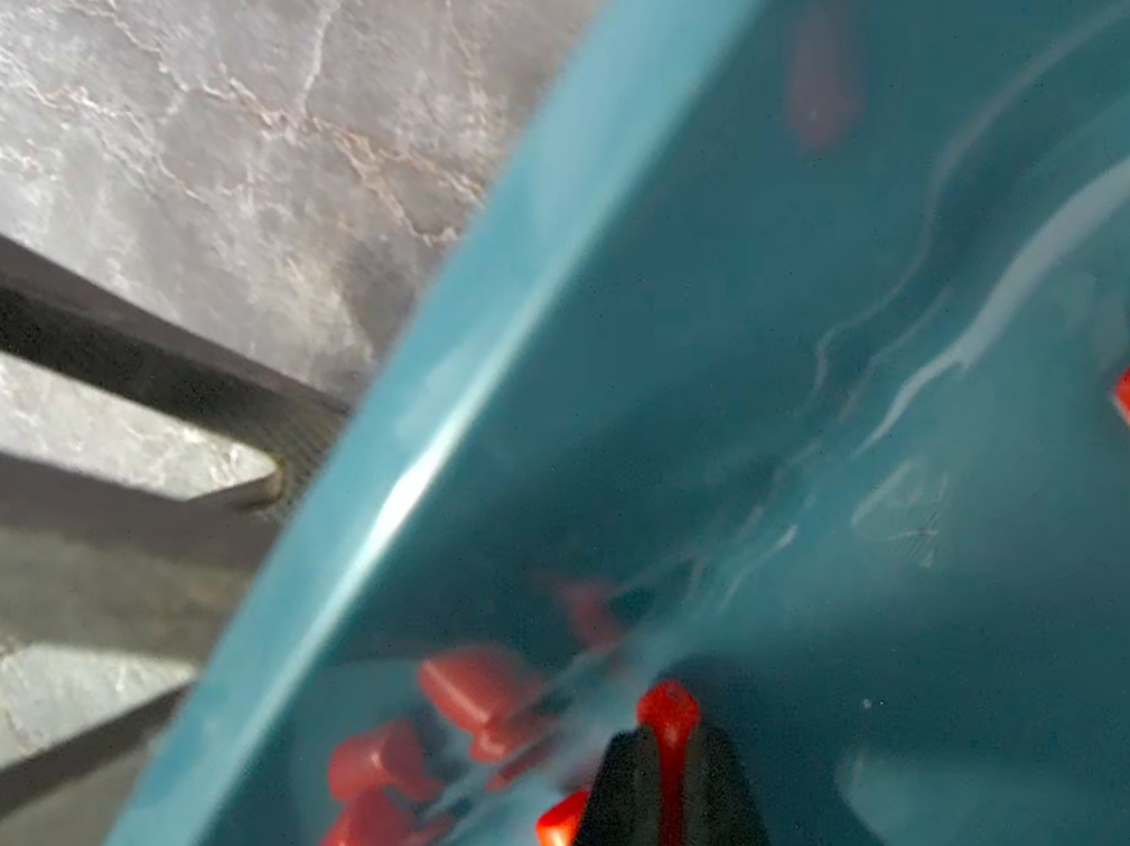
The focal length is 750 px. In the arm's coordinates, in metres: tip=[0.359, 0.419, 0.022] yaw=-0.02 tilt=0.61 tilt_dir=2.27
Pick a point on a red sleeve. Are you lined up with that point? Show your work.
Red sleeve: at (669, 707)
Spot straight below the gripper: (678, 766)
Offset right in the image: about 0.000 m
Offset up in the image: about 0.009 m
Image right, in the arm's axes = (cos(yaw), sin(yaw)) = (cos(-0.02), sin(-0.02)) = (1.000, -0.020)
Image up, in the arm's axes = (-sin(yaw), cos(yaw)) = (0.020, 1.000)
Move = offset right * image right + offset up * image up = 0.000 * (1.000, -0.020) + 0.009 * (0.020, 1.000) = (0.000, 0.009) m
Goal = tip + move = (0.359, 0.419) + (0.000, 0.009) = (0.359, 0.428) m
Distance to move = sqrt(0.000^2 + 0.009^2) = 0.009 m
Lined up (within 0.02 m)? 0.009 < 0.02, so yes
